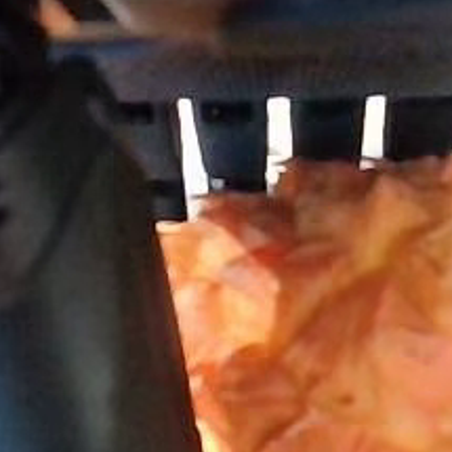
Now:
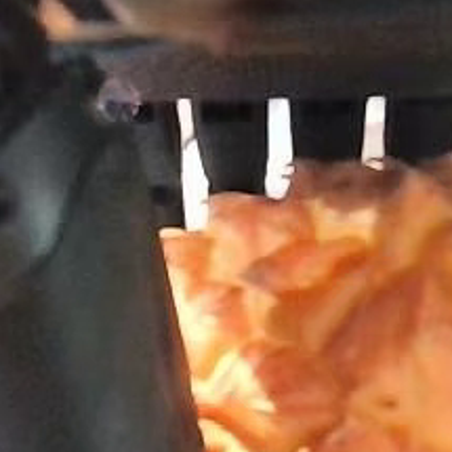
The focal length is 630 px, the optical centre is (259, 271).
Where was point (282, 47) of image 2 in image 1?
on the gripper
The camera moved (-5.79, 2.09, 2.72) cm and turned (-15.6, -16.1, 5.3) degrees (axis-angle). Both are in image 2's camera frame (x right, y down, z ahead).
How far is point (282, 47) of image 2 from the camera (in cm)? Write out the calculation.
In image 1: it moves with the camera, so can't triangulate
Estimated depth ≈ 6.3 cm
